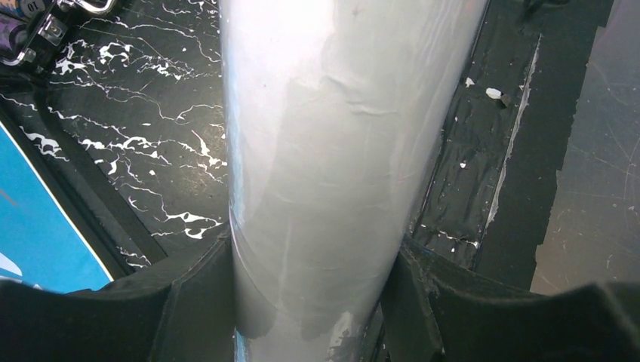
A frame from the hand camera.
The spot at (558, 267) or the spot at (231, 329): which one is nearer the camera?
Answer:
The spot at (231, 329)
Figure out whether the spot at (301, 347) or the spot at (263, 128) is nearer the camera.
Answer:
The spot at (263, 128)
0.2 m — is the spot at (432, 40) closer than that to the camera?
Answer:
Yes
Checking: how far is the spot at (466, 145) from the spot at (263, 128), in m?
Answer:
Around 0.331 m
